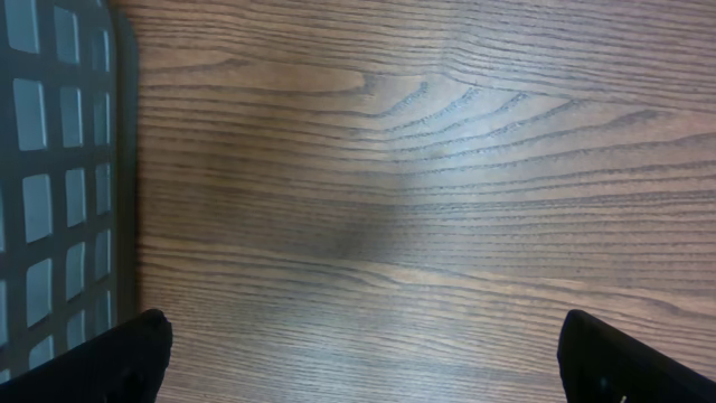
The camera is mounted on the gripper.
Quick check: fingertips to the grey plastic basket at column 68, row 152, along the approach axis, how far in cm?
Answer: About 8.1 cm.
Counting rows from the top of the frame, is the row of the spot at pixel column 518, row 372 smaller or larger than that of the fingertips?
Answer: The row number is larger for the spot at pixel column 518, row 372.
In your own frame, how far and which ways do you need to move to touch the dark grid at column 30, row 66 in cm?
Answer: Shift 12.2 cm to the left, 5.9 cm up and 7.2 cm forward.
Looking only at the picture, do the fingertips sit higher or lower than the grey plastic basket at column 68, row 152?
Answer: The fingertips are lower in the picture.
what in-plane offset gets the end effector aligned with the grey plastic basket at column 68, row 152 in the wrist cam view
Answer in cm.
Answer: Translate 12.8 cm to the left and 2.2 cm up.
